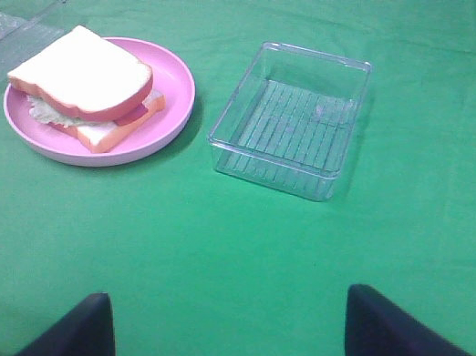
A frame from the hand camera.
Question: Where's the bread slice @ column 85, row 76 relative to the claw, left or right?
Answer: Left.

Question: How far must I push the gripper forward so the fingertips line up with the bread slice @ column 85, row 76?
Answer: Roughly 39.7cm.

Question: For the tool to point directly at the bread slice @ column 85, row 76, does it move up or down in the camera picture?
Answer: Up.

